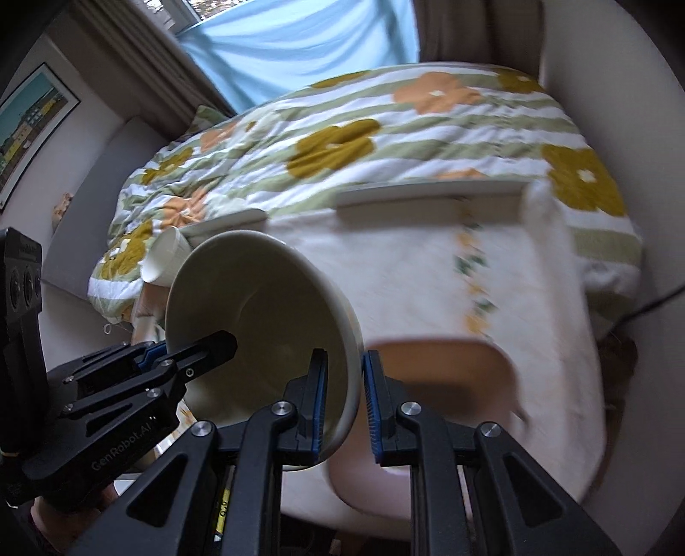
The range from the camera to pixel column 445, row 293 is 26.3 cm.
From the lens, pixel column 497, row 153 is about 51.8 cm away.
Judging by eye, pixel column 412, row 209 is 31.1 cm from the camera.
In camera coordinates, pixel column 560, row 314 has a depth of 19.9 cm.
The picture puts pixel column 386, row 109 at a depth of 68.8 cm.
